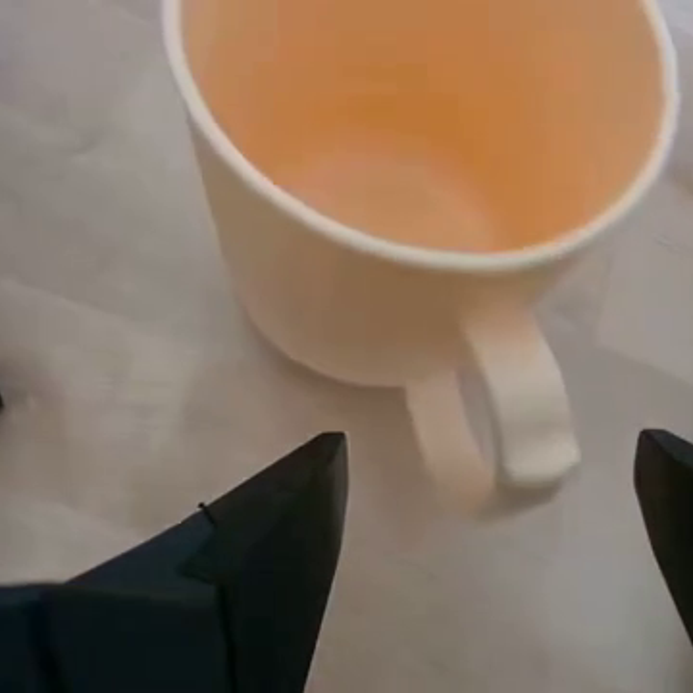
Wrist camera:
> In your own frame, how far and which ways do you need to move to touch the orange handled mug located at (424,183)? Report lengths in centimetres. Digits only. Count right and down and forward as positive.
(-1.2, -3.7, 9.3)
